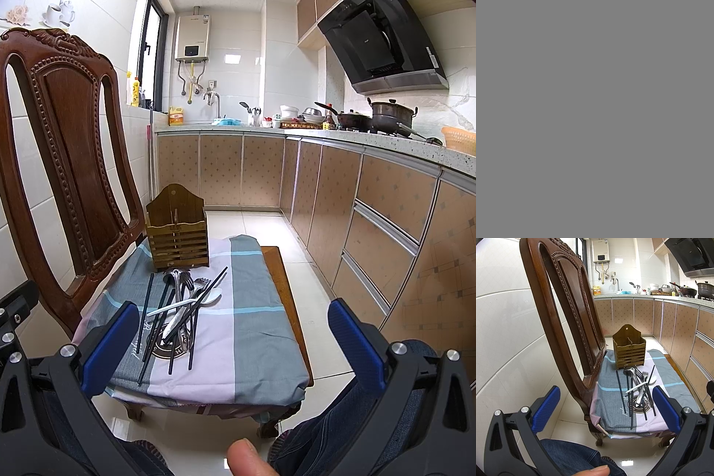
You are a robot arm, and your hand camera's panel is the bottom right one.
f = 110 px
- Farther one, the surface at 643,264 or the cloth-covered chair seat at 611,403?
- the surface at 643,264
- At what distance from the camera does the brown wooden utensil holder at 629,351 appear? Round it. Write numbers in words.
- forty-eight centimetres
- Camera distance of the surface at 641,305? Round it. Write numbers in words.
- one hundred sixty-seven centimetres
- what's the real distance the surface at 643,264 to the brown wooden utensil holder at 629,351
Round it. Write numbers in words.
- two hundred six centimetres
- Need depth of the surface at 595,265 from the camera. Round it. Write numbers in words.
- one hundred seventy-eight centimetres
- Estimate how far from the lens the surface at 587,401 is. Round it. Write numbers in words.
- thirty centimetres
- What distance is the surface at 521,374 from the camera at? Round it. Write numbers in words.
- forty-five centimetres
